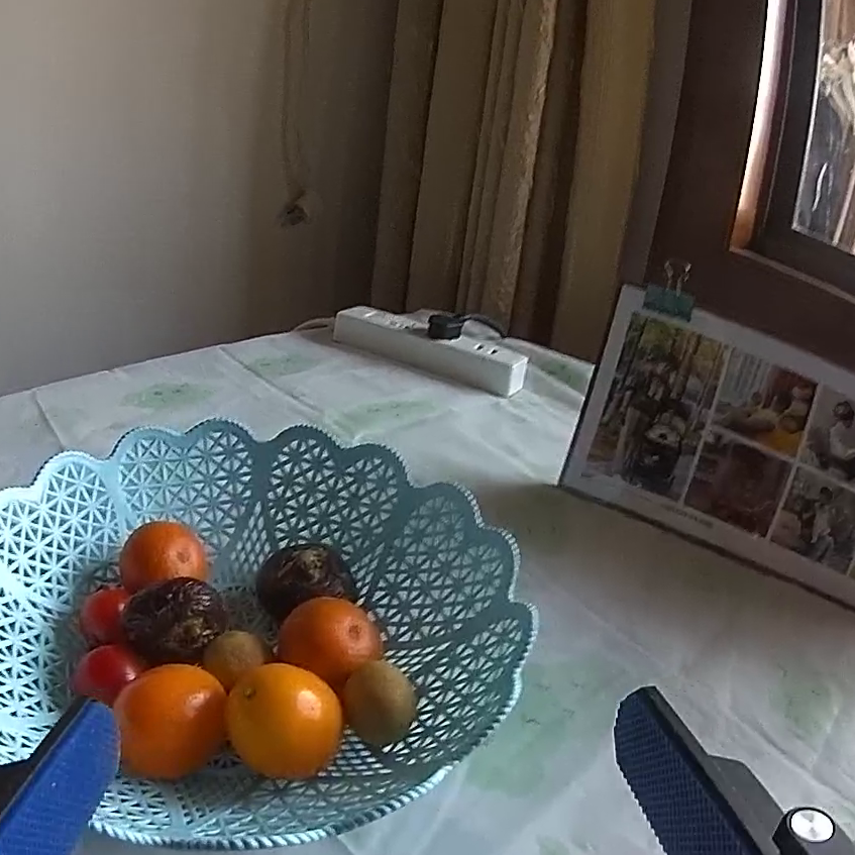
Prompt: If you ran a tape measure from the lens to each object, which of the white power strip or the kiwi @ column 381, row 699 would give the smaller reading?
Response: The kiwi

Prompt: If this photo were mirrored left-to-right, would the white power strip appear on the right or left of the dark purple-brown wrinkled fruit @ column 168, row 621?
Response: Left

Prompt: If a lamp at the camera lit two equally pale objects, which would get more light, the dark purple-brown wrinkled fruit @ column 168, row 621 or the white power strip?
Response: The dark purple-brown wrinkled fruit

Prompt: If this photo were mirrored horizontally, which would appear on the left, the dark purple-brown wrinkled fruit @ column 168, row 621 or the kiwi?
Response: The kiwi

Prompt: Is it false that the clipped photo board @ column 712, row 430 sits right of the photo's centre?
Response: No

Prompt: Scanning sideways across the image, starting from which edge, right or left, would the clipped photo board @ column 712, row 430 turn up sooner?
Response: Right

